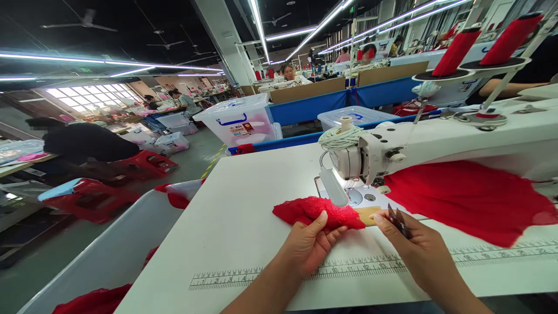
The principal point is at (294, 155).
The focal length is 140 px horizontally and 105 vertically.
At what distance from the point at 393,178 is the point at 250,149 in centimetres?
60.8

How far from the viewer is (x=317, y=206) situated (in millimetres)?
275

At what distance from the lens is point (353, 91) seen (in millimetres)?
1559

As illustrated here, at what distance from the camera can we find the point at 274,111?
1528mm

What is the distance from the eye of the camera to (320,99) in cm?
153.2

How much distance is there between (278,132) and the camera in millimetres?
1073

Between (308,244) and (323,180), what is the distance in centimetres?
13.1

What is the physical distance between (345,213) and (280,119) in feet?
5.558

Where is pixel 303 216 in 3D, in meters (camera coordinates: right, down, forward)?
(0.018, 0.156, 0.268)

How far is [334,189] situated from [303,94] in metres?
1.511

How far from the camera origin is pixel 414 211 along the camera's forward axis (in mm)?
285

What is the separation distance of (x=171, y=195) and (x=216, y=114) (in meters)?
0.652

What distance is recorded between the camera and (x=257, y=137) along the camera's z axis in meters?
0.916

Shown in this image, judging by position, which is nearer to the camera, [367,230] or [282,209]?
[367,230]

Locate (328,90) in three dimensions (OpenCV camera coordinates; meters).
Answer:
(0.354, -0.900, 1.444)

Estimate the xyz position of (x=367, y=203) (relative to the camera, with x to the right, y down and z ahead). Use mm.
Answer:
(170, 147, 322)

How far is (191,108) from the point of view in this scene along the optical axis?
3.778 meters

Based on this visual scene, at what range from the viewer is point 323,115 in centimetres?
125.2

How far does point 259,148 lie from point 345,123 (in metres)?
0.552
